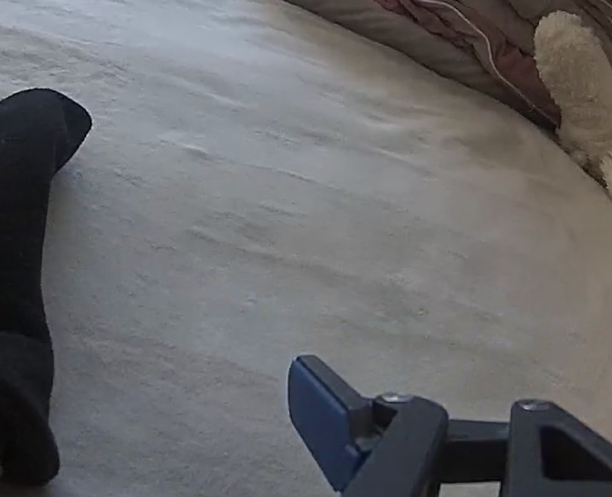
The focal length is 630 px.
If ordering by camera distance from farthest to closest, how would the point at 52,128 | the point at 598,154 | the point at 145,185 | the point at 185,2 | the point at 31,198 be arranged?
the point at 598,154
the point at 185,2
the point at 145,185
the point at 52,128
the point at 31,198

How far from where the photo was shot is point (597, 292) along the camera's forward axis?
34.6cm

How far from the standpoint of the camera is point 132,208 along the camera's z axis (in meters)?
0.228

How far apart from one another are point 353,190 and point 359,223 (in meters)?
0.029

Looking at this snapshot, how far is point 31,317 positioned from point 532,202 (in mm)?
346

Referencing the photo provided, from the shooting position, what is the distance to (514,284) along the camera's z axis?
311mm

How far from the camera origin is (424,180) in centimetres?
35.8

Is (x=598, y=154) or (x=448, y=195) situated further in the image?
(x=598, y=154)

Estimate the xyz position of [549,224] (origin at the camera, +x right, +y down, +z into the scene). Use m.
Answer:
(0.159, -0.014, 0.389)

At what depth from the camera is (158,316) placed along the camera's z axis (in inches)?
7.49

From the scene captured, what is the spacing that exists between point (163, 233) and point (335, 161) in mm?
133

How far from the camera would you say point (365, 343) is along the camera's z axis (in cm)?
22.7

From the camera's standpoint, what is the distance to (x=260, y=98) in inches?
13.88

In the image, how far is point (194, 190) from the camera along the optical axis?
254mm

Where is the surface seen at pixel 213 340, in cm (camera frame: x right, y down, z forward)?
(-2.8, 2.9, 19.3)

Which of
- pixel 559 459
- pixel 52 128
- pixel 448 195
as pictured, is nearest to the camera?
pixel 559 459

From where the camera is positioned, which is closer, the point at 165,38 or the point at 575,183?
the point at 165,38

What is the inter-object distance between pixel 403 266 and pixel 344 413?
180mm

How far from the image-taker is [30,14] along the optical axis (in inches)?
12.73

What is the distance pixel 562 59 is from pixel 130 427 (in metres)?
0.488

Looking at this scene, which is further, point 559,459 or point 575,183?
point 575,183

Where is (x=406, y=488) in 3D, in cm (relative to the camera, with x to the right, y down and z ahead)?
(1.3, 2.9, 7.3)

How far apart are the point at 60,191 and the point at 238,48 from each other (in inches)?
8.89
